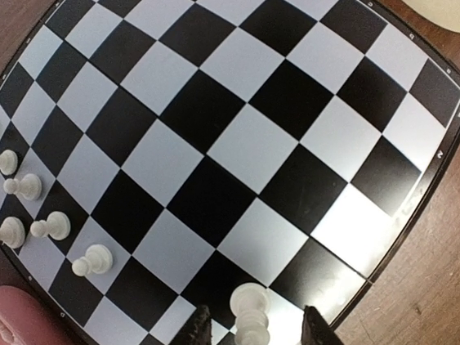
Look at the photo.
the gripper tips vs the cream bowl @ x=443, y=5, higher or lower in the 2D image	Lower.
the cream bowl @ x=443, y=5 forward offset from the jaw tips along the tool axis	4.1 inches.
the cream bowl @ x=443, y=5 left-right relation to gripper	Right.
